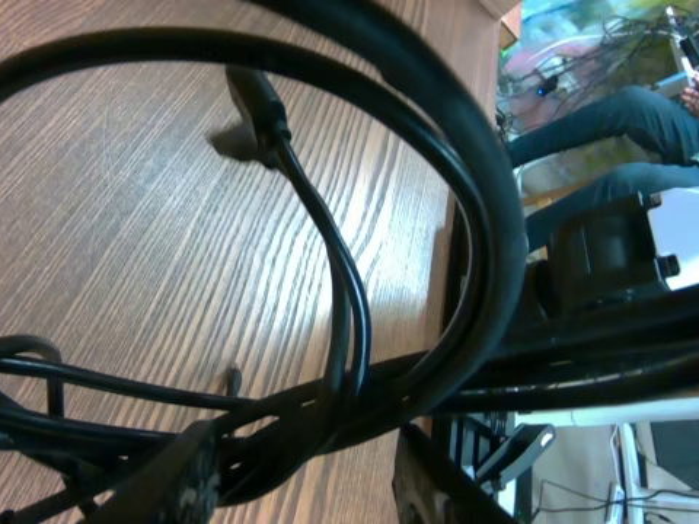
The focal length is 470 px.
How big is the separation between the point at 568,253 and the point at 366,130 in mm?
194

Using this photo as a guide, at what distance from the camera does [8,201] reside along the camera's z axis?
0.726ft

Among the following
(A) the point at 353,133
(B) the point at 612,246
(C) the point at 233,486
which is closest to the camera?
(C) the point at 233,486

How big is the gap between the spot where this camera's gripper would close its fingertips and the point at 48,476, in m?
0.177

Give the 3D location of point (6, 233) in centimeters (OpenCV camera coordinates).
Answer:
(-16.7, -1.4, 21.7)

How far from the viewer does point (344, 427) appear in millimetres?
104

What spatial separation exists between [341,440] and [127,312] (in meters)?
0.182

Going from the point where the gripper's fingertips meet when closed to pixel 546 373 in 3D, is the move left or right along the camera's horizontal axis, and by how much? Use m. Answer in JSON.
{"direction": "right", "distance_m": 0.052}

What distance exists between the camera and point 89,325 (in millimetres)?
230

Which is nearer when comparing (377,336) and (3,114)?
(3,114)

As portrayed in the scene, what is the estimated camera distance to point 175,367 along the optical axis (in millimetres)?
252

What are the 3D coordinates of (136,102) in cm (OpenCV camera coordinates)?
(-13.2, -9.9, 28.2)

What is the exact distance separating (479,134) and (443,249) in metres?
0.374

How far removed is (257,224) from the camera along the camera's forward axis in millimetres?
315

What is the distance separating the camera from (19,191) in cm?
22.6

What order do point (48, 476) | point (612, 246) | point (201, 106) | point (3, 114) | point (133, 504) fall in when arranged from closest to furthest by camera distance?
point (133, 504) < point (48, 476) < point (3, 114) < point (201, 106) < point (612, 246)

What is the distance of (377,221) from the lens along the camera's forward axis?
1.291 ft

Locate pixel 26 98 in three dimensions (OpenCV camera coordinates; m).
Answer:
(-0.174, -0.089, 0.241)

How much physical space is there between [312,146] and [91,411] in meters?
0.242

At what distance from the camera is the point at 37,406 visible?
0.207 metres

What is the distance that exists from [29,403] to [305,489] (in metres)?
0.159

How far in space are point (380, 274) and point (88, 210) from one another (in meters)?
0.215

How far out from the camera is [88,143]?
10.09 inches

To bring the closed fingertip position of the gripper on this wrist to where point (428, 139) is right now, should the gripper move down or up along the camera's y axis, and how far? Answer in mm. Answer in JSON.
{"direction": "up", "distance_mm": 53}

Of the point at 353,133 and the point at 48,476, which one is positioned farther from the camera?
the point at 353,133

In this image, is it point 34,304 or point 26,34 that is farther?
point 26,34

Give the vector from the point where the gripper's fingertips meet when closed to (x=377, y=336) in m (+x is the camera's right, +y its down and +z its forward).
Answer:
(0.028, 0.022, 0.261)
